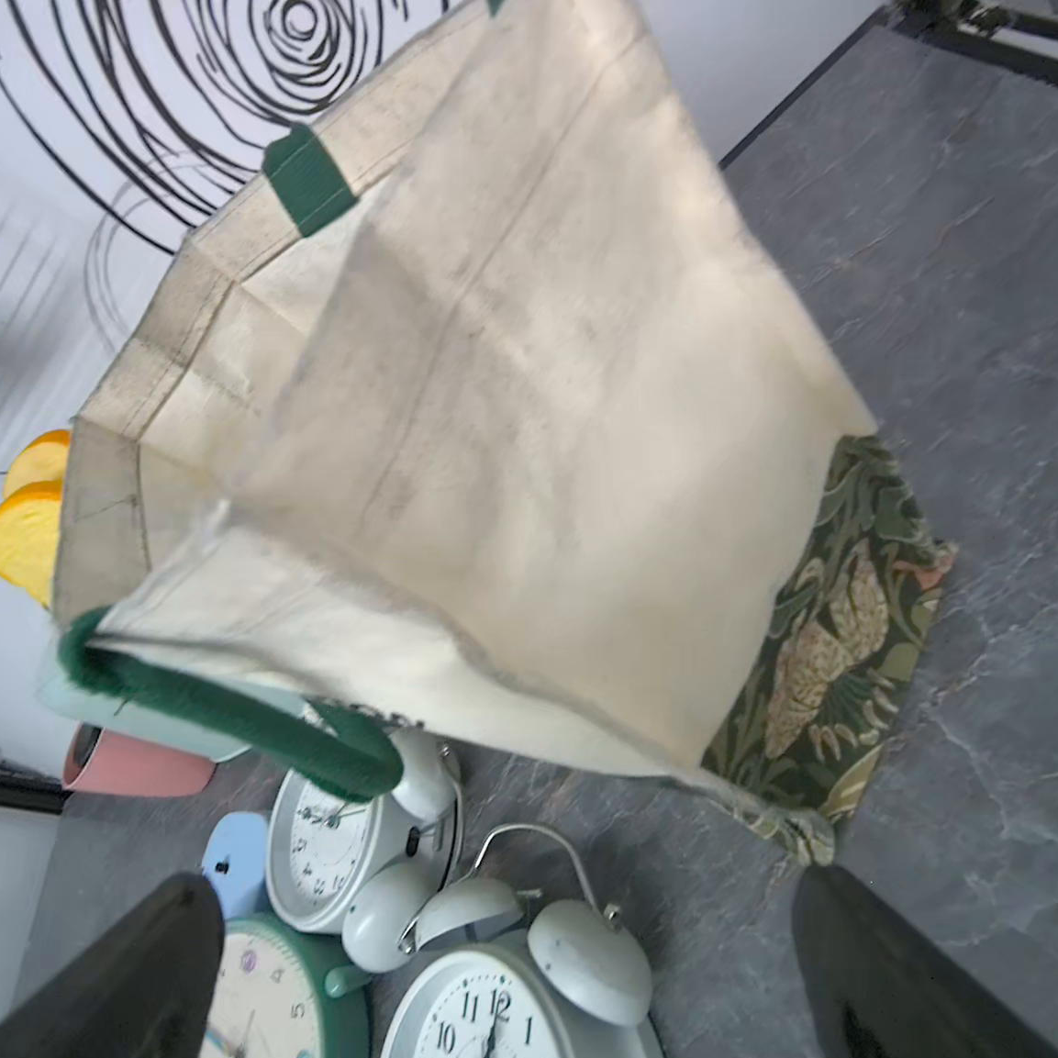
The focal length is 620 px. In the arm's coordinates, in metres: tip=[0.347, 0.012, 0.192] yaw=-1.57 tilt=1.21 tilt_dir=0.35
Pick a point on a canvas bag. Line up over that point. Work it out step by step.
Canvas bag: at (473, 418)
Where the gripper would land: (872, 964)
Gap right in the image ≈ 0.005 m (as if seen from straight overhead; perspective puts the point's pixel left of the landing spot)
Gap up in the image ≈ 0.080 m
Image right, in the arm's axes = (cos(yaw), sin(yaw)) = (cos(-1.57), sin(-1.57)) = (0.001, -1.000)
Image up, in the arm's axes = (-sin(yaw), cos(yaw)) = (1.000, 0.001)
Move = gap right × image right + gap up × image up = 0.005 × (0.001, -1.000) + 0.080 × (1.000, 0.001) = (0.080, -0.005) m
Goal = tip + move = (0.347, 0.012) + (0.080, -0.005) = (0.427, 0.007) m
Distance to move = √(0.080² + (-0.005)²) = 0.080 m
Lined up before moving (within 0.02 m)? 0.080 ≥ 0.02, so no
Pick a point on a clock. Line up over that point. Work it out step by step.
Clock: at (289, 1026)
Where the gripper would land: (872, 964)
Gap right in the image ≈ -0.266 m
Gap up in the image ≈ -0.022 m
Image right, in the arm's axes = (cos(yaw), sin(yaw)) = (cos(-1.57), sin(-1.57)) = (0.001, -1.000)
Image up, in the arm's axes = (-sin(yaw), cos(yaw)) = (1.000, 0.001)
Move = gap right × image right + gap up × image up = -0.266 × (0.001, -1.000) + (-0.022) × (1.000, 0.001) = (-0.022, 0.266) m
Goal = tip + move = (0.347, 0.012) + (-0.022, 0.266) = (0.325, 0.278) m
Distance to move = √((-0.022)² + 0.266²) = 0.267 m
Lined up before moving (within 0.02 m)? 0.267 ≥ 0.02, so no
